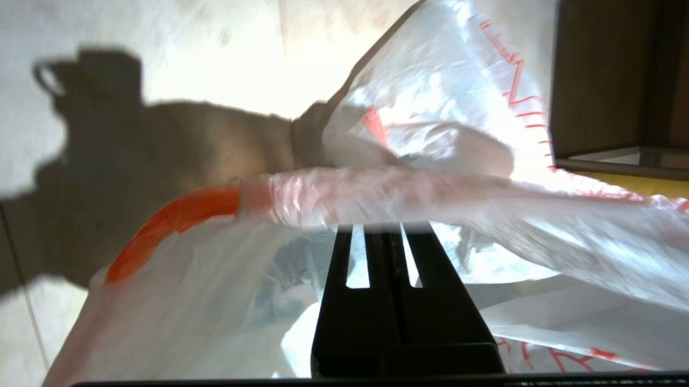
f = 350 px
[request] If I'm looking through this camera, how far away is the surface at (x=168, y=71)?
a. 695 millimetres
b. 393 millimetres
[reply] b. 393 millimetres
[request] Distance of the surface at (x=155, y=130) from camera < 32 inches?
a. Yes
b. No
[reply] a. Yes
